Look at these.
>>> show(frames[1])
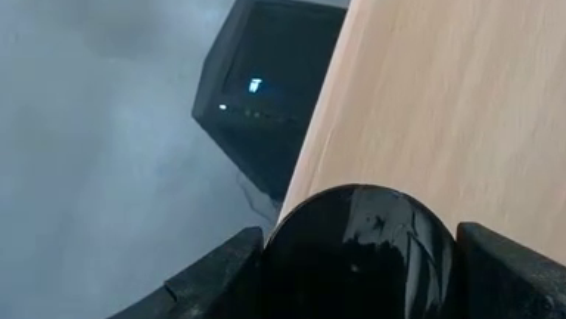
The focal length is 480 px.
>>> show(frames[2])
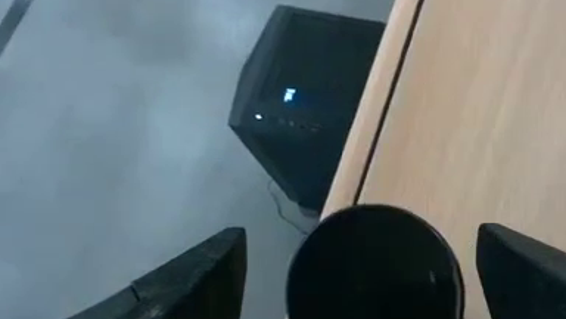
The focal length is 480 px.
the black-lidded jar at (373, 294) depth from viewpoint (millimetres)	114
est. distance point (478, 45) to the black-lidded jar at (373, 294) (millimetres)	185
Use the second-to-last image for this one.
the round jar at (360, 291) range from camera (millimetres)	91
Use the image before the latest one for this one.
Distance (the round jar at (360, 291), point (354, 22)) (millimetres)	187
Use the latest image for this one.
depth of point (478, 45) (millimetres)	250
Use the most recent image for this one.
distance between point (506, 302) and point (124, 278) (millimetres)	1325
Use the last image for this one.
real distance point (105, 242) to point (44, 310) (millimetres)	234
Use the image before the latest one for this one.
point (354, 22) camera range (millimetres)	248
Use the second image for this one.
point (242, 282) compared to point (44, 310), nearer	point (242, 282)
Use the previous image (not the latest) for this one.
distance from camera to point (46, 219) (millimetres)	1346
